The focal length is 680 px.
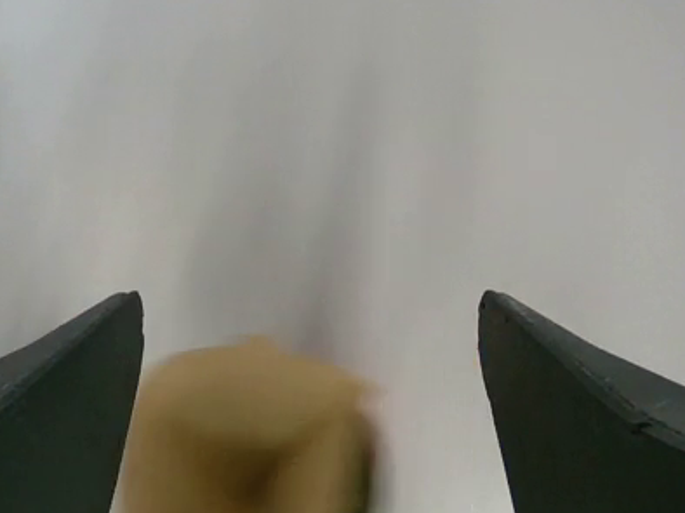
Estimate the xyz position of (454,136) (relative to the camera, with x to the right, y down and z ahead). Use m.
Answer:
(0.088, -0.095, 0.536)

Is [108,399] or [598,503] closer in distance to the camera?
[598,503]

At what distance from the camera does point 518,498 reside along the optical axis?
125 millimetres

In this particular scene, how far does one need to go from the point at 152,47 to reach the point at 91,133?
9.2 cm

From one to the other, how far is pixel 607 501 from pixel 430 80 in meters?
0.50

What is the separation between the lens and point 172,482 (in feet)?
0.93

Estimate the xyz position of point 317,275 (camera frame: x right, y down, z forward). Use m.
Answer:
(-0.019, 0.014, 0.515)

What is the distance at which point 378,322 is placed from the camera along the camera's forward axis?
0.50 metres

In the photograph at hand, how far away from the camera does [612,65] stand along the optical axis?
21.35 inches

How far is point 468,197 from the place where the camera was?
52.2cm

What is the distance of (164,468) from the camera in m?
0.28

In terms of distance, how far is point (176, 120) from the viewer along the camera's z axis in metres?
0.56

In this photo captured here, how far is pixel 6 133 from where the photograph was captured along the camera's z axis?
570mm

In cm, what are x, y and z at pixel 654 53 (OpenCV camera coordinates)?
(24.8, -16.2, 54.2)

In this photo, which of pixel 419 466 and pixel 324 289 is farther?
pixel 324 289

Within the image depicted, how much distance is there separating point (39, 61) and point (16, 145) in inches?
3.21

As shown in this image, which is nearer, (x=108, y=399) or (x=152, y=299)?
(x=108, y=399)

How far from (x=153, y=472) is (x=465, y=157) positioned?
0.35 meters

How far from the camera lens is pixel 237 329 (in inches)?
20.04

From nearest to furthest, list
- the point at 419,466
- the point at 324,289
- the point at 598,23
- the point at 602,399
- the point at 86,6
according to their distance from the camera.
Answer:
the point at 602,399, the point at 419,466, the point at 324,289, the point at 598,23, the point at 86,6

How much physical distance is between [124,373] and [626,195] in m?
0.46

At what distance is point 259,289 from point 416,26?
0.836 ft

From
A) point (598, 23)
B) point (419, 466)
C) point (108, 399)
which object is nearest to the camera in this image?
point (108, 399)
